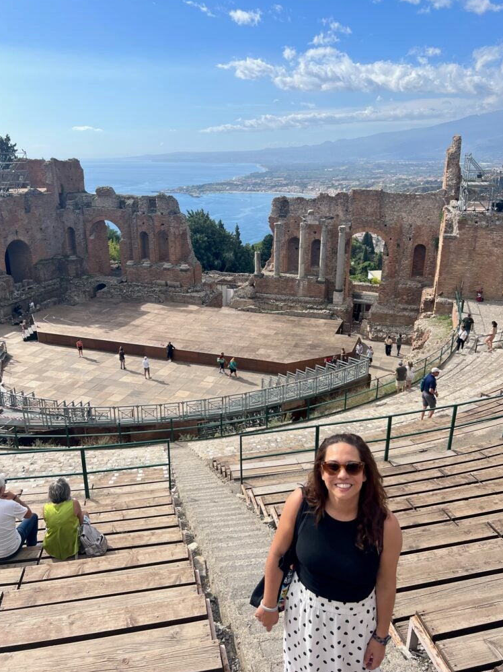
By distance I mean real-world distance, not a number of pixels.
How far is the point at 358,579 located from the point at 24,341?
22823 mm

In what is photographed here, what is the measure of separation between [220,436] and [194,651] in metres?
10.5

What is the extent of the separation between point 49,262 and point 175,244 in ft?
26.2

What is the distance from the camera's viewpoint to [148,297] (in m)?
27.8

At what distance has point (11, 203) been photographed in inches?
1098

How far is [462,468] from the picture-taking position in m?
6.69

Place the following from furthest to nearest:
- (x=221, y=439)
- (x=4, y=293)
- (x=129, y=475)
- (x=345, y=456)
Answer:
(x=4, y=293)
(x=221, y=439)
(x=129, y=475)
(x=345, y=456)

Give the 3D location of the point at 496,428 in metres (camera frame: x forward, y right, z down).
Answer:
(9.03, 4.43, 1.67)

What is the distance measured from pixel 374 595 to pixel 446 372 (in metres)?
13.1

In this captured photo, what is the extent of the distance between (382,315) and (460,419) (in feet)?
51.3

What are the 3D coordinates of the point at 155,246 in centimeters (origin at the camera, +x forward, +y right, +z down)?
(2941, -565, -529)

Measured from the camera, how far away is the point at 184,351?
2007 centimetres

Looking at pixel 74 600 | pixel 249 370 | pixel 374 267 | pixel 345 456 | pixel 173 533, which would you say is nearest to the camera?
pixel 345 456

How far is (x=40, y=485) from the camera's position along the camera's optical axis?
968cm

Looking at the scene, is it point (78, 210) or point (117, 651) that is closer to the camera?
point (117, 651)

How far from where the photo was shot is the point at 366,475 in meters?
2.89

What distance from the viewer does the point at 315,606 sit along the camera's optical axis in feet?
9.28

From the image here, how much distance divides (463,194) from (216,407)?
15.5 metres

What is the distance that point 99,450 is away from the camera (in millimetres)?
12858

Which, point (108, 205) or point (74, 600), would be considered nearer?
point (74, 600)

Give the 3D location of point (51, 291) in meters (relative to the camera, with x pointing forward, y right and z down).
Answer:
(28.98, -11.65, -2.60)

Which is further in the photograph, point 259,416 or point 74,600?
point 259,416

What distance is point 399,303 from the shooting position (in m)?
25.9
